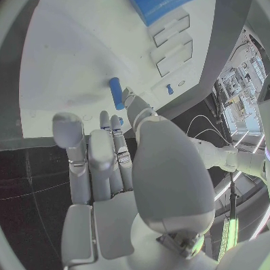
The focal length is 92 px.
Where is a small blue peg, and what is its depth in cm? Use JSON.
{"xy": [117, 93], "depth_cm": 11.9}
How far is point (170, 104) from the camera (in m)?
0.377
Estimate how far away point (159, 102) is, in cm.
30.0
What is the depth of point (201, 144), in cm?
36.8
